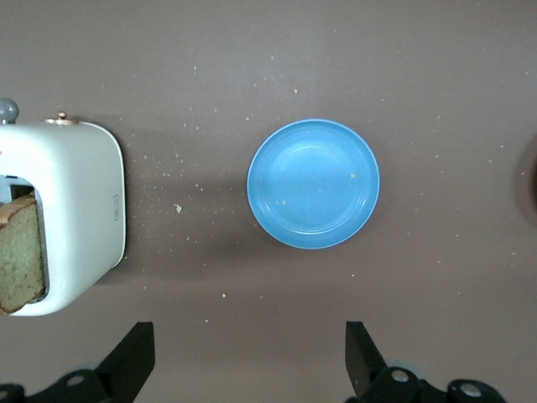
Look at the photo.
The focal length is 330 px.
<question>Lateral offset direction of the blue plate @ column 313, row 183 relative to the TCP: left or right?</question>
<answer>I'm going with right.</answer>
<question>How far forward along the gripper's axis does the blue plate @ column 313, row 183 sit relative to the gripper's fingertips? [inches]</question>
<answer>13.7 in from the fingertips.</answer>
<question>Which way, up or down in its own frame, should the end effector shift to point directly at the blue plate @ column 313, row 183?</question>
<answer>In gripper coordinates, the vertical direction toward the blue plate @ column 313, row 183 is up.</answer>
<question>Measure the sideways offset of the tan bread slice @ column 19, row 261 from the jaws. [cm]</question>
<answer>Roughly 25.0 cm to the left for the tan bread slice @ column 19, row 261.</answer>
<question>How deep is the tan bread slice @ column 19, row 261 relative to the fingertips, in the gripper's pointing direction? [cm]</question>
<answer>Approx. 16.7 cm.</answer>
